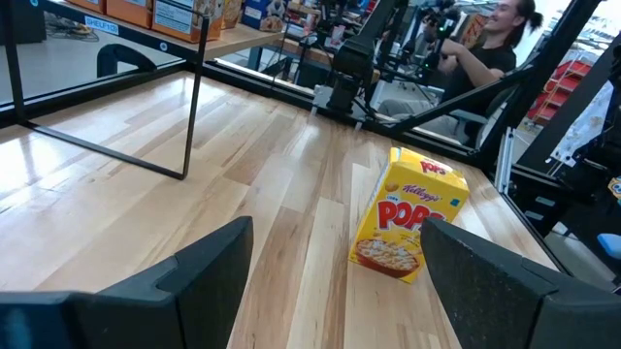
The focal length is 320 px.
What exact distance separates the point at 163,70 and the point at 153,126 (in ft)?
0.797

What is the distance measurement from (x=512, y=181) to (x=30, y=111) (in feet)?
2.975

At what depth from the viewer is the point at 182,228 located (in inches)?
11.93

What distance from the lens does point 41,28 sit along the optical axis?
2.905 meters

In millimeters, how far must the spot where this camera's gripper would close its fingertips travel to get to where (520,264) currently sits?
54

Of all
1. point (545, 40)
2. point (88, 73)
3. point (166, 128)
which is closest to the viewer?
point (166, 128)

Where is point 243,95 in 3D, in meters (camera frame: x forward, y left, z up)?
(0.690, 0.153, 0.181)

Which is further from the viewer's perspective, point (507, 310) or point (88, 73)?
point (88, 73)

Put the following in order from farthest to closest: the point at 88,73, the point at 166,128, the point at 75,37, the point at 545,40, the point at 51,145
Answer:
the point at 75,37
the point at 88,73
the point at 545,40
the point at 166,128
the point at 51,145

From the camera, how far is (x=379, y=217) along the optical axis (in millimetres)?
306

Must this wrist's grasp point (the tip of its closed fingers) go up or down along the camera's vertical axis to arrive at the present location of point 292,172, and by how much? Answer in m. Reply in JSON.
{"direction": "up", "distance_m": 0.027}

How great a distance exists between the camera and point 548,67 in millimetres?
628

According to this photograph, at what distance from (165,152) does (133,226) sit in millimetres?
145

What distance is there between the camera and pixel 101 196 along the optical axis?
30.7cm

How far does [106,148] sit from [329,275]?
0.301 metres

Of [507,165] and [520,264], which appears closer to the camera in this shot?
[520,264]

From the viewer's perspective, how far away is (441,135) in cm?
81.5

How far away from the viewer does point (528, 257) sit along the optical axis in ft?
1.498

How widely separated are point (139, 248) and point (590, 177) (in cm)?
90.8

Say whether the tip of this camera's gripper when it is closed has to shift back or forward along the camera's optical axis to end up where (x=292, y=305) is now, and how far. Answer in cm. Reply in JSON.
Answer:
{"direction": "forward", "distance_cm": 15.6}

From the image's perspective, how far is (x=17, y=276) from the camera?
218mm

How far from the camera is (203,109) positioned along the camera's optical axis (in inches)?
22.08

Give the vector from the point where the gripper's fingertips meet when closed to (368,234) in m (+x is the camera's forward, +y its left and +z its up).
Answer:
(0.209, -0.046, -0.038)

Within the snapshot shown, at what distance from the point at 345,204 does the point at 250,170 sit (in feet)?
0.455

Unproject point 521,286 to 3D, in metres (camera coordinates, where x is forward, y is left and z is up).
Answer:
(0.062, -0.042, -0.022)

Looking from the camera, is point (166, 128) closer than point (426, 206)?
No

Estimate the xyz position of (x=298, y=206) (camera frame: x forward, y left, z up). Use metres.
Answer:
(0.394, 0.018, -0.037)
